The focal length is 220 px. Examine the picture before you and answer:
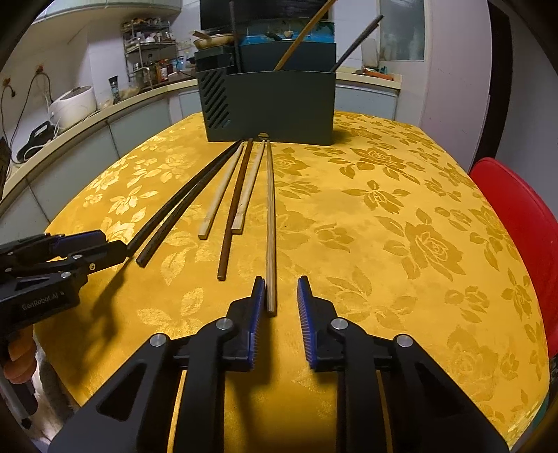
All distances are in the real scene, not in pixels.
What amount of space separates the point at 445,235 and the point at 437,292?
73 mm

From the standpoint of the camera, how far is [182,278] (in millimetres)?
138

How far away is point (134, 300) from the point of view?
0.401 ft

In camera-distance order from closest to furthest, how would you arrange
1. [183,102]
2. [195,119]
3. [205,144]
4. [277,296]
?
[277,296]
[205,144]
[195,119]
[183,102]

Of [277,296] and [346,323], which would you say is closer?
[346,323]

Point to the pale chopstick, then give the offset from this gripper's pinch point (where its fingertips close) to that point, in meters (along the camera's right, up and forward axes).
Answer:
[270,227], offset (-0.007, 0.040, 0.044)

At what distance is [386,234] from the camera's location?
0.536 ft

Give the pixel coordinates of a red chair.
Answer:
(520,223)

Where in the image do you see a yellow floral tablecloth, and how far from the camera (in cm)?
[401, 223], 17.2 cm

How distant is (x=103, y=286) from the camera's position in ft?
0.420

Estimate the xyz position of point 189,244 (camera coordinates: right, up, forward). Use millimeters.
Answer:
(-71, -10, 161)

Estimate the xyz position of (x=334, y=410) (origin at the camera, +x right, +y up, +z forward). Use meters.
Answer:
(0.028, -0.090, 0.076)

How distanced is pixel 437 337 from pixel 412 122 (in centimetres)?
85.6

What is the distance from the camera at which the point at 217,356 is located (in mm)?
61

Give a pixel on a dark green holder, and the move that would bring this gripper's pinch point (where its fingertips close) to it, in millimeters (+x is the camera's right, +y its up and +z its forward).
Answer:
(270,105), offset (-12, 219, 143)

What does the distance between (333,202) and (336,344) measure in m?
0.148

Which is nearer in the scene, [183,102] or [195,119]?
[195,119]

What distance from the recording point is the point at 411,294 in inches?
4.79

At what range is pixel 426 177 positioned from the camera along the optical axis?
0.781 feet

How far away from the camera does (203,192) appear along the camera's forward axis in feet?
0.708

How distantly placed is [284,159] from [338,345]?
238 mm
